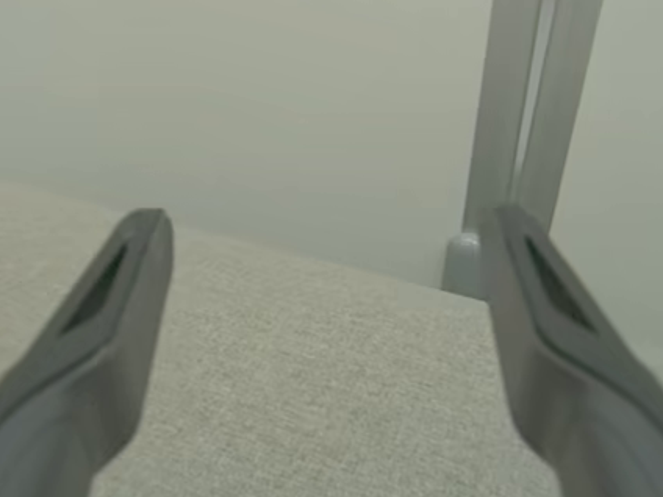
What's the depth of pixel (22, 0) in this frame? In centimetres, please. About 75 cm
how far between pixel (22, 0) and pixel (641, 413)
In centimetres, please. About 79 cm
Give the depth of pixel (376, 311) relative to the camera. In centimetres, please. About 39 cm
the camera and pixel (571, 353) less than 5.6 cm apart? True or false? False
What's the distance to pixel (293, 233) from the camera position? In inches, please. About 30 in
